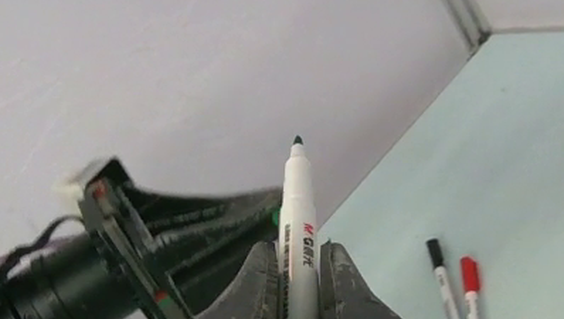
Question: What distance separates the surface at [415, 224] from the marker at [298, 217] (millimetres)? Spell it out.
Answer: Five hundred twenty-two millimetres

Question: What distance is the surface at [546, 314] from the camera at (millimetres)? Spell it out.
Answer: Four hundred sixty-six millimetres

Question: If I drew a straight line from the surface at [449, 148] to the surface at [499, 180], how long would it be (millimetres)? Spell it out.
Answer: One hundred one millimetres

